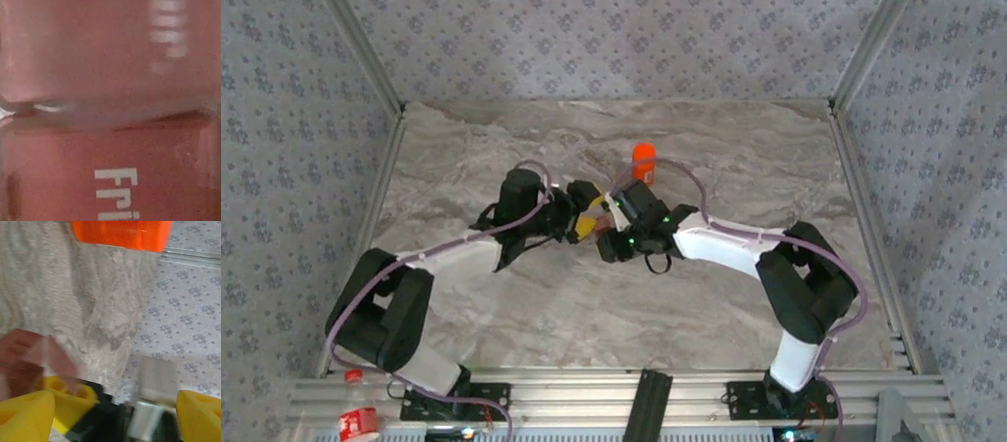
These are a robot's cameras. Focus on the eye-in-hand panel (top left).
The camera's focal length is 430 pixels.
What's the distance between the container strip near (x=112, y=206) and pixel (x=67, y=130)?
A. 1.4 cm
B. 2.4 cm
A. 1.4 cm
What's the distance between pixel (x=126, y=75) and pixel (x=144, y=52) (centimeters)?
0.5 cm.
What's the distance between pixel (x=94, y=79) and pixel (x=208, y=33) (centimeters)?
2.0 cm.
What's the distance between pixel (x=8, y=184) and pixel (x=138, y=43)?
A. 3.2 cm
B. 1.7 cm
A. 3.2 cm
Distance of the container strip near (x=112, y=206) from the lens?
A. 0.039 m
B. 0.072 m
B. 0.072 m
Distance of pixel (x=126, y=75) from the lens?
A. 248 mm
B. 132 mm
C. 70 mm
C. 70 mm
